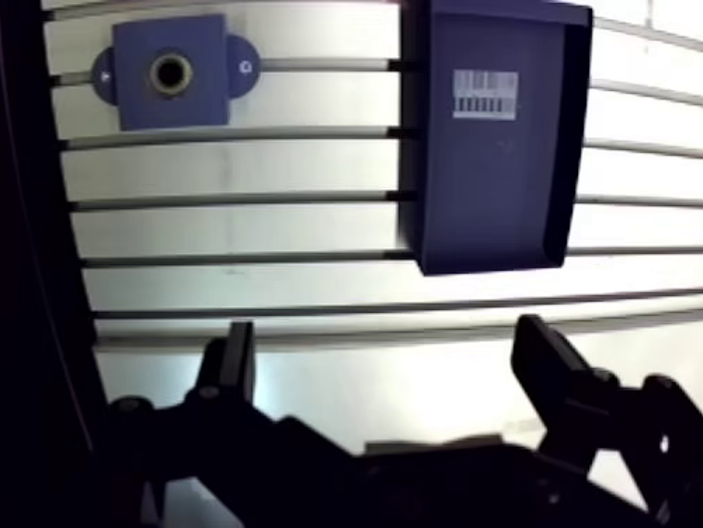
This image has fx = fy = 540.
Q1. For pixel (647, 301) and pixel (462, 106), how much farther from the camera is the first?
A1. Approx. 12 centimetres

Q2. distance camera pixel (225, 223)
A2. Approx. 40 centimetres

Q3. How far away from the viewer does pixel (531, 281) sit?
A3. Approx. 46 centimetres

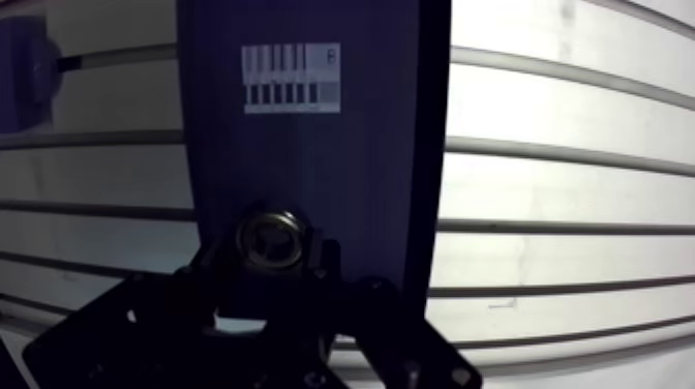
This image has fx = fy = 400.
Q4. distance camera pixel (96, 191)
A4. Approx. 23 centimetres

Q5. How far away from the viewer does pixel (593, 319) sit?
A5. Approx. 27 centimetres

